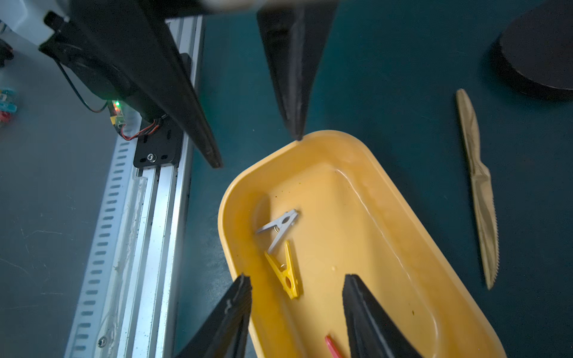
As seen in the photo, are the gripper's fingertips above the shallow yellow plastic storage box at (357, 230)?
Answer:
No.
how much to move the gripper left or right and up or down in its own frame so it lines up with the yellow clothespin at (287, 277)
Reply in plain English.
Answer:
It's 0.007 m to the left and 0.111 m down in the gripper's frame.
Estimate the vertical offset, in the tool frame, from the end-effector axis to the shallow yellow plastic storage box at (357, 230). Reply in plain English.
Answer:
Move the gripper 0.072 m down.
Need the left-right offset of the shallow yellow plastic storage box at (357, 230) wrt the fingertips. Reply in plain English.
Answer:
Roughly 0.075 m to the right.
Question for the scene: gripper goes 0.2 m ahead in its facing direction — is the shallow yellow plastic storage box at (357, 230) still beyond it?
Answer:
no
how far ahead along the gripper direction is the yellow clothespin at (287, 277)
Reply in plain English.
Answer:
0.095 m or so.
